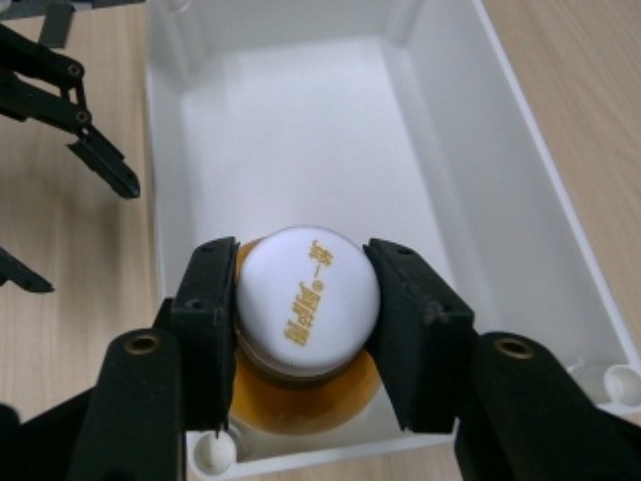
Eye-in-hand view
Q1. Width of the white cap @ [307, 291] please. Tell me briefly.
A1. Approximately 0.027 m.

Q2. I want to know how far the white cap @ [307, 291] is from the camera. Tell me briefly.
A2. That's 0.084 m.

